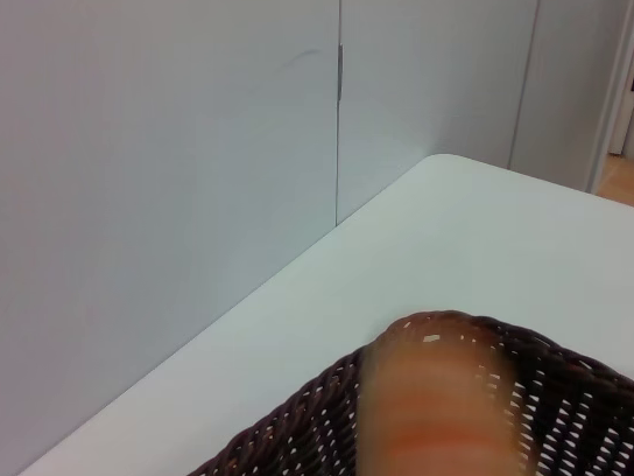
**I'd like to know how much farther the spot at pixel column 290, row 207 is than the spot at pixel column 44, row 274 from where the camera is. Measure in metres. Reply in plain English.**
Relative to the spot at pixel column 44, row 274, the spot at pixel column 290, row 207 is further back by 0.182 metres.

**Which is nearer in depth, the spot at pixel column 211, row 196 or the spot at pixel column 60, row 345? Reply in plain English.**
Of the spot at pixel column 211, row 196 and the spot at pixel column 60, row 345, the lower depth value goes to the spot at pixel column 60, row 345.

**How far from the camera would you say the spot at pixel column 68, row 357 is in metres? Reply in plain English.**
Seen from the camera, the spot at pixel column 68, row 357 lies at a depth of 0.411 metres.

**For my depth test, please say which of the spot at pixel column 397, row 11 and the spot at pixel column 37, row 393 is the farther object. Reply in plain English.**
Comparing how far the spot at pixel column 397, row 11 and the spot at pixel column 37, row 393 are from the camera, the farther is the spot at pixel column 397, row 11.

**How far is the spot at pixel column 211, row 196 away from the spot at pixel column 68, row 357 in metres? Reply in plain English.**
The estimated distance from the spot at pixel column 68, row 357 to the spot at pixel column 211, row 196 is 0.136 metres.

